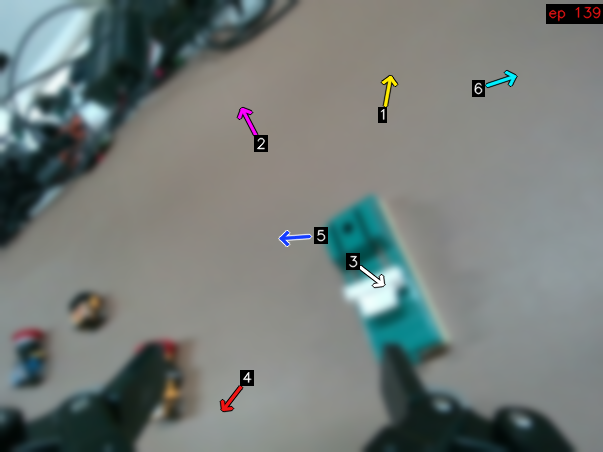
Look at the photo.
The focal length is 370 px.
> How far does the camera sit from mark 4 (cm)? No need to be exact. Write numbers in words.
thirty-three centimetres
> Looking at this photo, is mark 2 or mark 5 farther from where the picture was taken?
mark 2
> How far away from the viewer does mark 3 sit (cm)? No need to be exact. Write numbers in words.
twenty-three centimetres
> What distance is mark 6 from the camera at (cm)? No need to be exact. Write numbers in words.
twenty-seven centimetres
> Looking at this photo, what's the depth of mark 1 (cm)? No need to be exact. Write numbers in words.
thirty-four centimetres
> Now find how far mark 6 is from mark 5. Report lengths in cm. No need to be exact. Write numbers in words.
twenty-three centimetres
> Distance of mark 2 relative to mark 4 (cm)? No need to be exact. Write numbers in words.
thirty-four centimetres
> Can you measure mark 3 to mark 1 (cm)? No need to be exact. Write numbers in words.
twenty-one centimetres
